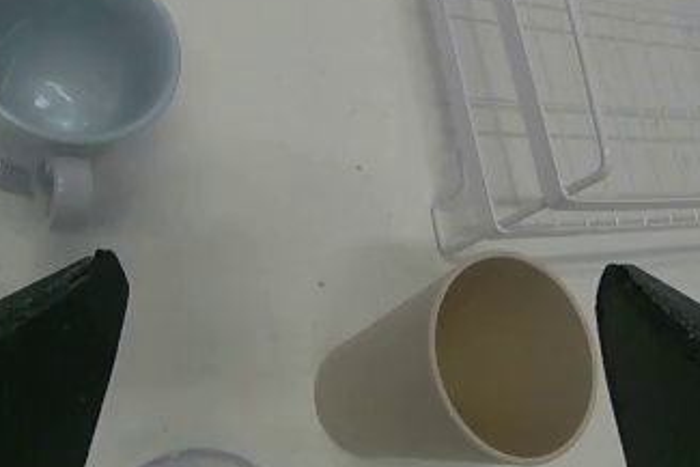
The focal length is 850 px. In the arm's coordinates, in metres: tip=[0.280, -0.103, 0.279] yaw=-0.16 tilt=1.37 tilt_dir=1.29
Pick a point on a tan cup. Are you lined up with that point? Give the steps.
Tan cup: at (477, 369)
Going straight down, the gripper lands at: (48, 456)
Offset right in the image ≈ 0.183 m
Offset up in the image ≈ 0.052 m
Image right, in the arm's axes = (cos(yaw), sin(yaw)) = (cos(-0.16), sin(-0.16)) = (0.987, -0.159)
Image up, in the arm's axes = (-sin(yaw), cos(yaw)) = (0.159, 0.987)
Move = offset right × image right + offset up × image up = 0.183 × (0.987, -0.159) + 0.052 × (0.159, 0.987) = (0.189, 0.022) m
Goal = tip + move = (0.280, -0.103) + (0.189, 0.022) = (0.469, -0.081) m
Length of the move = √(0.189² + 0.022²) = 0.190 m
Lined up (within 0.02 m)? 0.190 ≥ 0.02, so no
